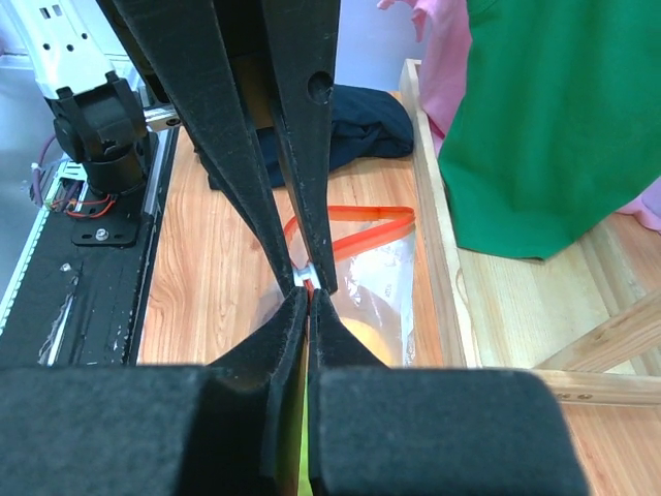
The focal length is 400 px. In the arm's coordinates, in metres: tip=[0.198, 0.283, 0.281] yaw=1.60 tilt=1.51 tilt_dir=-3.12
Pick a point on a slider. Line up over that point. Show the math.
Slider: at (306, 277)
Spot straight below the gripper: (273, 444)
Gap right in the image ≈ -0.003 m
Gap up in the image ≈ 0.008 m
Image right, in the arm's axes = (cos(yaw), sin(yaw)) = (cos(1.60), sin(1.60)) = (-0.029, 1.000)
Image up, in the arm's axes = (-sin(yaw), cos(yaw)) = (-1.000, -0.029)
Move = gap right × image right + gap up × image up = -0.003 × (-0.029, 1.000) + 0.008 × (-1.000, -0.029) = (-0.008, -0.003) m
Target = tip + move = (0.198, 0.283) + (-0.008, -0.003) = (0.190, 0.280) m
Length of the move = √((-0.008)² + (-0.003)²) = 0.009 m
Lined up before moving (within 0.02 m)? 0.009 < 0.02, so yes
